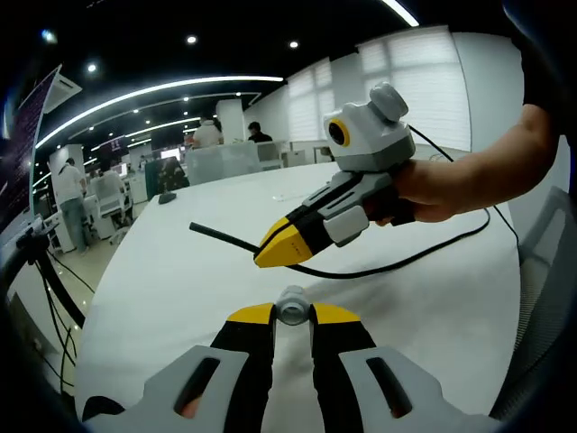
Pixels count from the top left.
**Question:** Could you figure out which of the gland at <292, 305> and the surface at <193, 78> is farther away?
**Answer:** surface at <193, 78>

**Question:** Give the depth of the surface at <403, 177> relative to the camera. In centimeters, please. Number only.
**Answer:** 14

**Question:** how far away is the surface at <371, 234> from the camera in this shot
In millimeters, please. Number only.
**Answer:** 318

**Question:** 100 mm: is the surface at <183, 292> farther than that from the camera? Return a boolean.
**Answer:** True

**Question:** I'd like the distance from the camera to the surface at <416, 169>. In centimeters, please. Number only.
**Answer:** 14

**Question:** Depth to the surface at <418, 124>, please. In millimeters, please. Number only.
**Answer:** 1964

